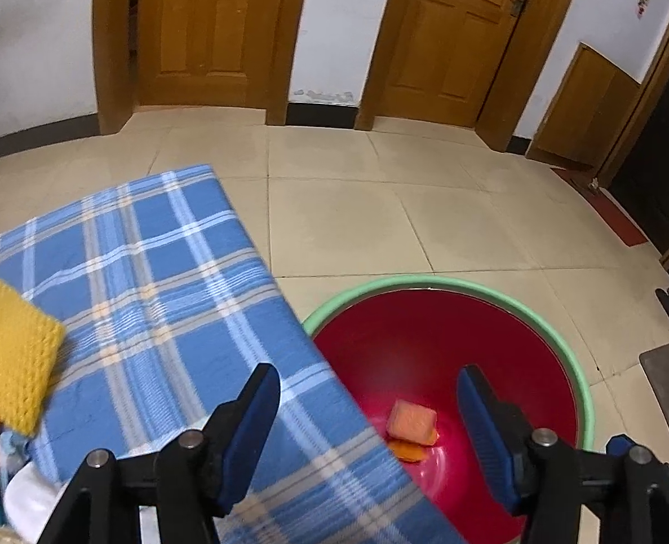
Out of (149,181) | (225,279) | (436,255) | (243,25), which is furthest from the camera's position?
(243,25)

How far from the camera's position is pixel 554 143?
1859 millimetres

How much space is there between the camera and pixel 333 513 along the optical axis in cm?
14.0

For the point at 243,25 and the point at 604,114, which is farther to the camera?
the point at 604,114

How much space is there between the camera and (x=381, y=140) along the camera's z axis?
1.645 meters

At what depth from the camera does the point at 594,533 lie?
0.494 m

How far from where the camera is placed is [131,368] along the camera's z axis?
0.574 feet

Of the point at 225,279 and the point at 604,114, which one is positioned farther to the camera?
the point at 604,114

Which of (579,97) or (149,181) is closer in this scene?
(149,181)

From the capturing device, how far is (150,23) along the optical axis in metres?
1.269

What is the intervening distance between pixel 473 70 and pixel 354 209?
1342 mm

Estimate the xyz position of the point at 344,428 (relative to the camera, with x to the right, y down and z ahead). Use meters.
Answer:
(0.004, 0.083, 0.173)

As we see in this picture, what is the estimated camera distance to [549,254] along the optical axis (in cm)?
124.7

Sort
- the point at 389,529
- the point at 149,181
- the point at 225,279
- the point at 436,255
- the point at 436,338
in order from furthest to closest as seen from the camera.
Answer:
the point at 436,255, the point at 436,338, the point at 149,181, the point at 225,279, the point at 389,529

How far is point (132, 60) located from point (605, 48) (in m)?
2.770

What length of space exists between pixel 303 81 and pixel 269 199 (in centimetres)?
68.9

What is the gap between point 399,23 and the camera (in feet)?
4.215

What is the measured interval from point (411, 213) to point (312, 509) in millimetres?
1209

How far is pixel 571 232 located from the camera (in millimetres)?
1411

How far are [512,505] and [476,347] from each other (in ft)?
0.946

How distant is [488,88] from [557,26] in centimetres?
65.4

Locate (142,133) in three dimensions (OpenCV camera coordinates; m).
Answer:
(-0.959, -0.673, 1.419)

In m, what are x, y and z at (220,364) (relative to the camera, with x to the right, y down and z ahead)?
(-0.067, 0.052, 0.188)
